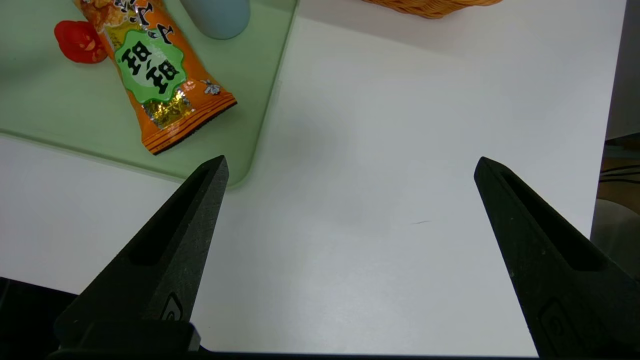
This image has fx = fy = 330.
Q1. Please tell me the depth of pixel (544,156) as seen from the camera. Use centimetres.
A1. Estimated at 38.8 cm.

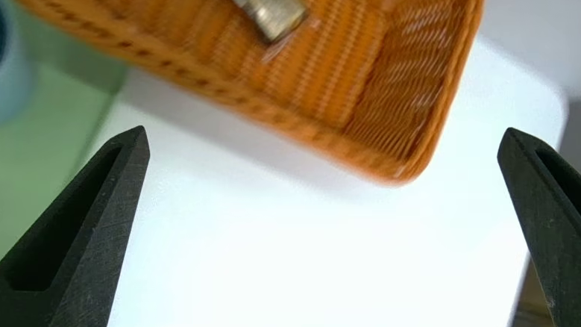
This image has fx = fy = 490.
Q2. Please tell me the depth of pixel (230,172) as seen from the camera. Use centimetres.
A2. Estimated at 38.1 cm.

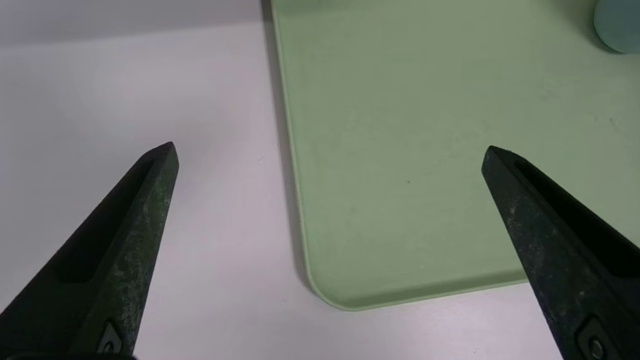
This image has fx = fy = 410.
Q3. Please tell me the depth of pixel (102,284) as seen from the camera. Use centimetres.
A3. Estimated at 7.2 cm.

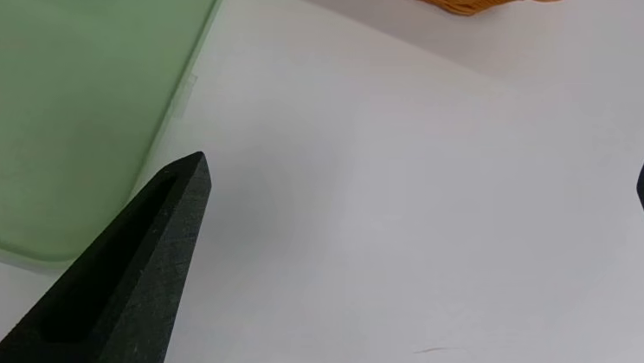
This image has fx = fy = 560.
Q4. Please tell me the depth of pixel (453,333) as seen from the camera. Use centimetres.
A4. Estimated at 35.4 cm.

